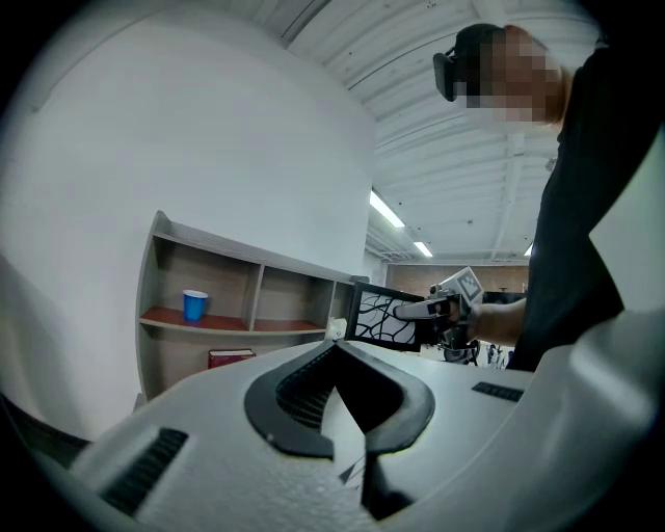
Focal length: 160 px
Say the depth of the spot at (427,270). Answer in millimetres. 4974
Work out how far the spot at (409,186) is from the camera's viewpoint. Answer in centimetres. 218.6
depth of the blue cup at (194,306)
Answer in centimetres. 34.4
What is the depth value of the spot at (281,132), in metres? 0.602
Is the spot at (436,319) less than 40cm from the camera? Yep.
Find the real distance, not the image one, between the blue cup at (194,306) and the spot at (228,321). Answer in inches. 5.1
